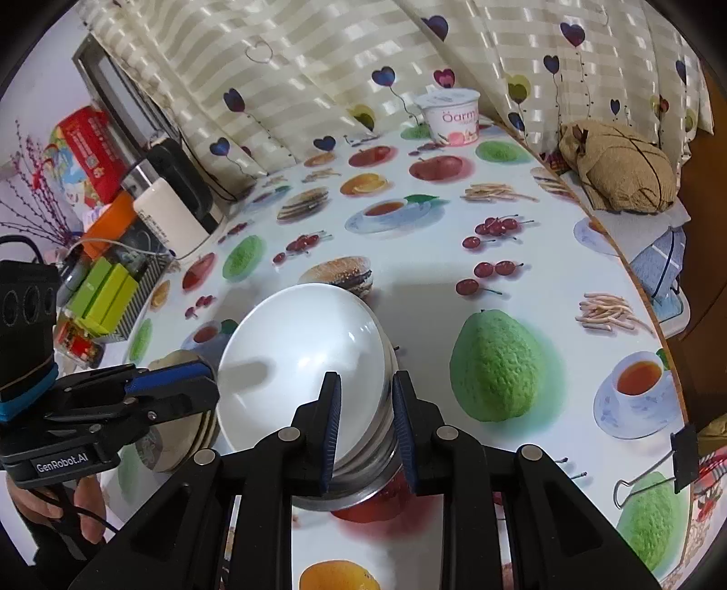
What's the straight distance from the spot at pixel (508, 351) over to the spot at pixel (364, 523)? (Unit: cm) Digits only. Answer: 16.4
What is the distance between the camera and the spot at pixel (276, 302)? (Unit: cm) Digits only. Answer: 17.3
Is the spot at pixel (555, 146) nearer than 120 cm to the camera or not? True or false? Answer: True.
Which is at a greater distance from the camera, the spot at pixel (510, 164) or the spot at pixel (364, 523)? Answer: spot at pixel (510, 164)
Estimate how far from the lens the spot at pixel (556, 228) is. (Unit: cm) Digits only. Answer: 23.2
